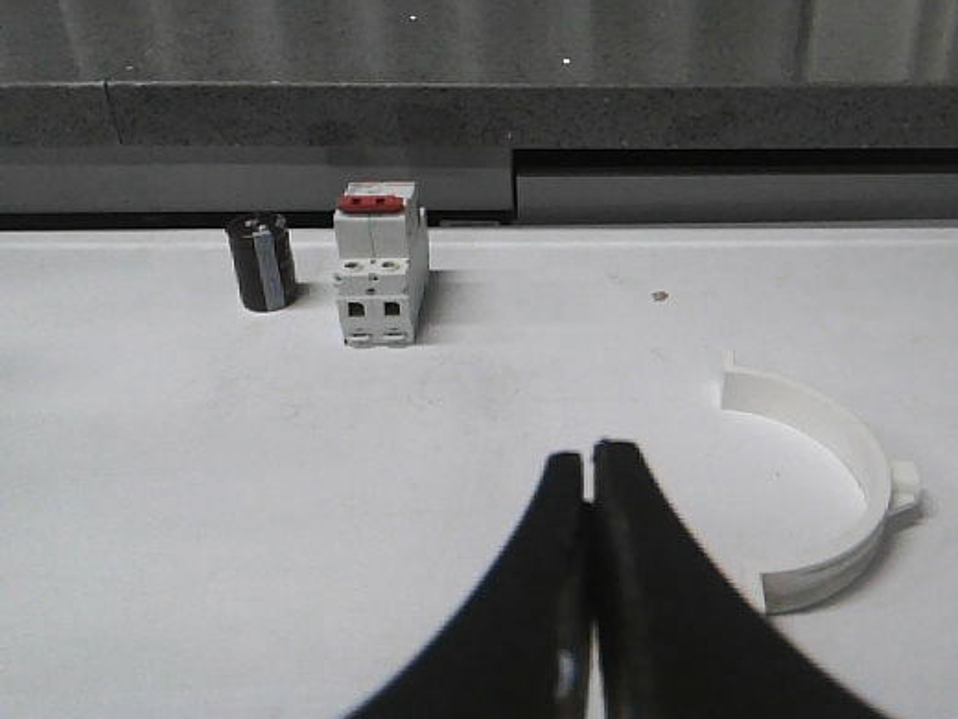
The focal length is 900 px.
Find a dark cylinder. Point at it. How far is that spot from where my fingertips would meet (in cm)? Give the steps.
Where the fingertips would meet: at (606, 519), depth ≈ 11.7 cm
Dark cylinder: at (260, 240), depth ≈ 47.6 cm
Ahead = object depth − fingertip depth = 47.6 − 11.7 = 35.9 cm
Right of the fingertips ≈ -17.2 cm
Down from the fingertips ≈ -4.7 cm
Distance = √(ahead² + right² + down²) = √(35.9² + (-17.2)² + (-4.7)²) = 40.1 cm
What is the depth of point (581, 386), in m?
0.433
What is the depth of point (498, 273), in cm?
52.8
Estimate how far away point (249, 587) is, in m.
0.328
